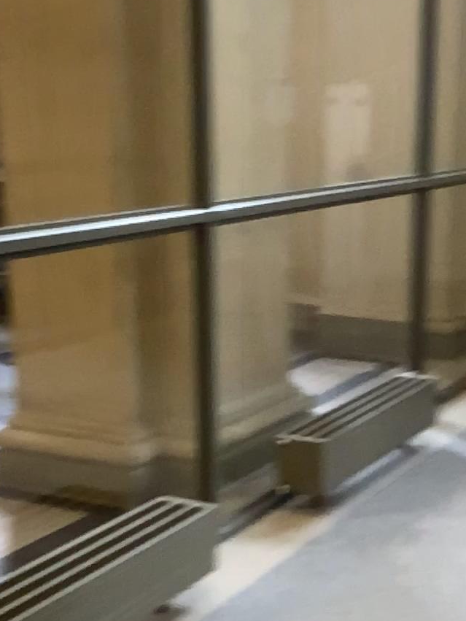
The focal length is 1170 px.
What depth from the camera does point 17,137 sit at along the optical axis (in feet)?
14.9

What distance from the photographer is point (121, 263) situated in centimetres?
458

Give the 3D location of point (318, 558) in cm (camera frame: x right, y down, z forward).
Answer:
(29, 84, 390)

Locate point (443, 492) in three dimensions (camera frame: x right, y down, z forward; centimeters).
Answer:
(83, 72, 454)

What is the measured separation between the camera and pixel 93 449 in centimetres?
460

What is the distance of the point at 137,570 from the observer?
3.18 meters

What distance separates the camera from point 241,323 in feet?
16.3

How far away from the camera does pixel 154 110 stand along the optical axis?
175 inches

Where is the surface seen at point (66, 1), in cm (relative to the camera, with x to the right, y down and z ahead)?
(-59, -109, 435)

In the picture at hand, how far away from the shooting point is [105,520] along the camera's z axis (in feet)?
11.8

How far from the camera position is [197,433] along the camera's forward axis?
4654 millimetres

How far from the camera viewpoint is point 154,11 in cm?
440
